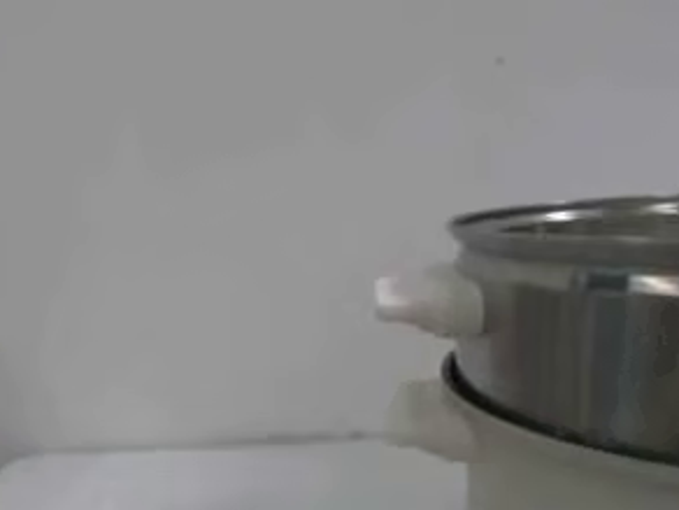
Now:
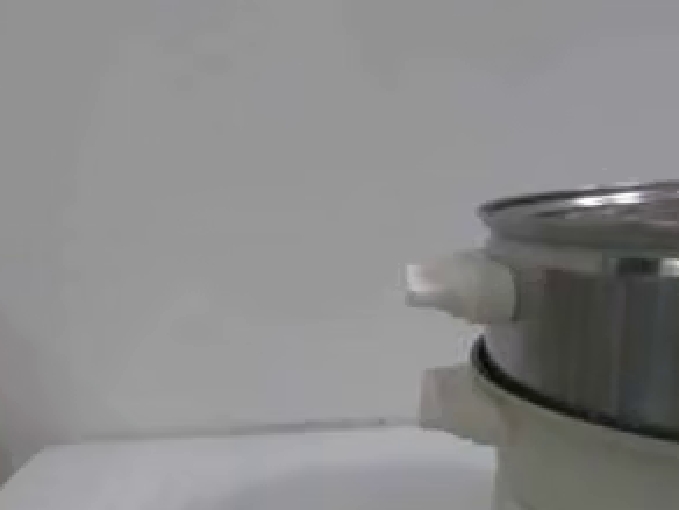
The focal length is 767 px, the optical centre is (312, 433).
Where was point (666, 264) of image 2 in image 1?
[634, 280]
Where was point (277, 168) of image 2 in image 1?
[252, 180]
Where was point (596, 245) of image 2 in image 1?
[565, 260]
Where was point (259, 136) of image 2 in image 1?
[234, 147]
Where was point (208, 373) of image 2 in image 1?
[181, 385]
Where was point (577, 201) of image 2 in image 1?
[548, 216]
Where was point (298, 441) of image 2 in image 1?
[272, 454]
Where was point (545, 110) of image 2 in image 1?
[519, 126]
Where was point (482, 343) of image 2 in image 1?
[453, 358]
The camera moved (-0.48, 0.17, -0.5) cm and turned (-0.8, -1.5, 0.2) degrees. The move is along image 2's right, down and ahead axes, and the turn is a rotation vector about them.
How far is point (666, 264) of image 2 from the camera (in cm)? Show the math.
Same point in image 1: (634, 280)
Lens distortion: small
Corrected for the turn = (634, 280) rotated by (0.8, 1.5, -0.2) degrees = (658, 266)
Parallax in x = 658 - 666 = -8 px, too small to triangulate
Estimated depth ≈ 24.7 cm
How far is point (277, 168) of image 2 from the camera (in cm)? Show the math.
Same point in image 1: (252, 180)
Lens distortion: small
Corrected for the turn = (252, 180) rotated by (0.8, 1.5, -0.2) degrees = (271, 169)
Parallax in x = 271 - 277 = -6 px, too small to triangulate
Estimated depth ≈ 66.3 cm
